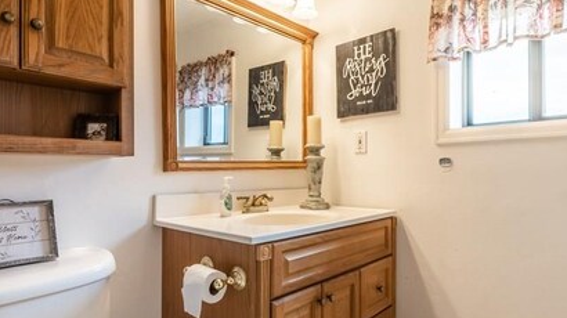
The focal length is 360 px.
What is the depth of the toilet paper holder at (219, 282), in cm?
113.6
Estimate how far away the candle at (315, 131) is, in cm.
188.2
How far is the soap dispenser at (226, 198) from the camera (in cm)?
152.3
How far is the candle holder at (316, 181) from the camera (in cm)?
187.3
